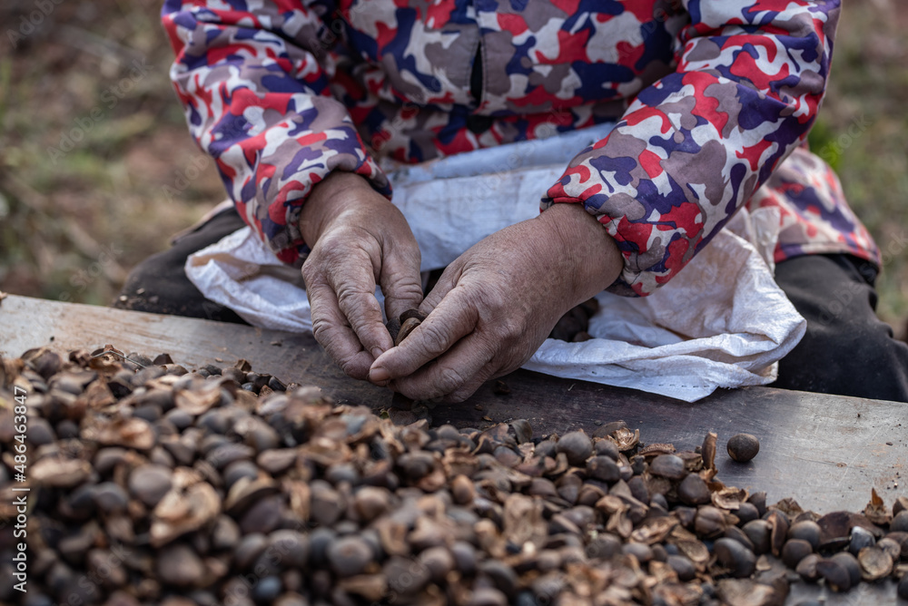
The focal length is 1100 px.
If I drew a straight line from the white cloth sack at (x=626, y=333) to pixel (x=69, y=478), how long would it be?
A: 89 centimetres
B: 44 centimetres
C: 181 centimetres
B
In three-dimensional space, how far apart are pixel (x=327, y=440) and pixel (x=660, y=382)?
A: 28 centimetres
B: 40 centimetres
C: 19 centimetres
A
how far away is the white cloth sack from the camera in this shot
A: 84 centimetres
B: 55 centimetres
A
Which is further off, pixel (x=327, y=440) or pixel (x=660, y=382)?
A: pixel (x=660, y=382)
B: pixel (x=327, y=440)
A
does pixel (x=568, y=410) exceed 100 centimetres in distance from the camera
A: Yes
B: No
B
